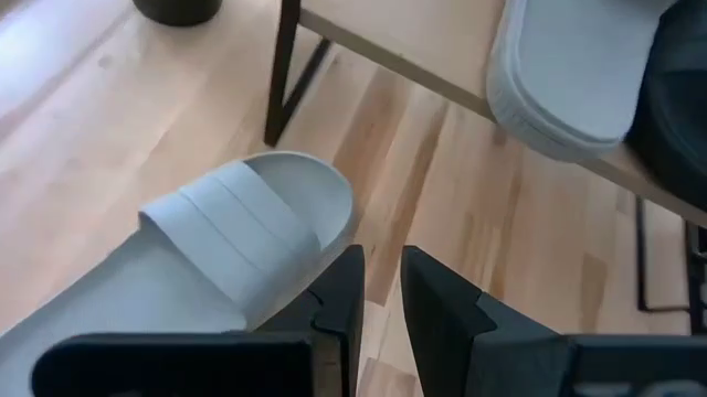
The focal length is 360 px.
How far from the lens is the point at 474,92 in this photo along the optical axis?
0.644ft

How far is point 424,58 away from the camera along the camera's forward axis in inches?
7.75

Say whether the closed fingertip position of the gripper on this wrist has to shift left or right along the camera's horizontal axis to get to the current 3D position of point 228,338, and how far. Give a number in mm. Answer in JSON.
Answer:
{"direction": "left", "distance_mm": 23}

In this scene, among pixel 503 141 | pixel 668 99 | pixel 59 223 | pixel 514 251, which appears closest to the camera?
pixel 668 99

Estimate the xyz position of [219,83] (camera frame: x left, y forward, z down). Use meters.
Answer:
(0.130, 0.339, -0.113)

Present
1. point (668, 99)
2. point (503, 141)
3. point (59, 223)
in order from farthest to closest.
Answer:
1. point (503, 141)
2. point (59, 223)
3. point (668, 99)

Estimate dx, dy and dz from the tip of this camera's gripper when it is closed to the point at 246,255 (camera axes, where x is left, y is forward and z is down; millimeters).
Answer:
(79, 116, 15)

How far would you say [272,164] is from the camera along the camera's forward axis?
0.289 meters

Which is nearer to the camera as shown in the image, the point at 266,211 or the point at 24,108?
the point at 266,211

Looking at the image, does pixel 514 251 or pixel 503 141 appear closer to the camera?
pixel 514 251

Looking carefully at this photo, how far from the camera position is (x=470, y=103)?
0.660ft

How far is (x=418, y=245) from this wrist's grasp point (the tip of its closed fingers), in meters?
0.223

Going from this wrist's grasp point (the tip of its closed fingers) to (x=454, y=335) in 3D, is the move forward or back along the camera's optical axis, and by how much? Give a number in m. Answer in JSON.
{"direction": "back", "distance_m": 0.045}

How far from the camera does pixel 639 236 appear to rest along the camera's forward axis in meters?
0.403

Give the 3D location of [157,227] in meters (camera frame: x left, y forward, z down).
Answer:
(0.124, 0.222, 0.016)

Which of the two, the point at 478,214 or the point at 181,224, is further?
the point at 478,214

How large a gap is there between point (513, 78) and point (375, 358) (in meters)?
0.225

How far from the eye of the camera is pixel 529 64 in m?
0.182

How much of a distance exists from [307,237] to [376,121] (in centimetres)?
16.6

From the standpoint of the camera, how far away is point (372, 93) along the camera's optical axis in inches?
14.80

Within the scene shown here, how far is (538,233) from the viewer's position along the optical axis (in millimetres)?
367

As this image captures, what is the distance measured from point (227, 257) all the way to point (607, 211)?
1.344 ft

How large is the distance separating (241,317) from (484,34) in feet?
0.787

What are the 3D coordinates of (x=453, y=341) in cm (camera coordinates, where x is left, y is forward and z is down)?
(-1.8, 6.5, 2.6)

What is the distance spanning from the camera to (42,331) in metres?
0.222

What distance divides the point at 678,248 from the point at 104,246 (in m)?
0.587

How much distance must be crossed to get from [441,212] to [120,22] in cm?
34.9
